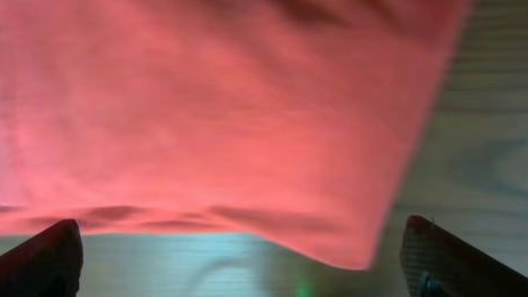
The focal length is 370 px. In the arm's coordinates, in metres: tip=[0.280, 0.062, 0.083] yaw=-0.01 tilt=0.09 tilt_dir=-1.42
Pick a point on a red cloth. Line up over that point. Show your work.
Red cloth: pixel (205, 95)
Where the gripper would land: (237, 119)
Offset right in the image ≈ -0.012 m
Offset up in the image ≈ 0.010 m
Image right, in the arm's axes = (cos(yaw), sin(yaw)) = (cos(-0.01), sin(-0.01)) = (1.000, -0.010)
Image up, in the arm's axes = (-sin(yaw), cos(yaw)) = (0.010, 1.000)
Move = offset right × image right + offset up × image up = -0.012 × (1.000, -0.010) + 0.010 × (0.010, 1.000) = (-0.012, 0.010) m
Target = tip + move = (0.280, 0.062) + (-0.012, 0.010) = (0.268, 0.072) m
Distance to move = √((-0.012)² + 0.010²) = 0.016 m
Lined up before the move (within 0.02 m)? 0.016 < 0.02, so yes
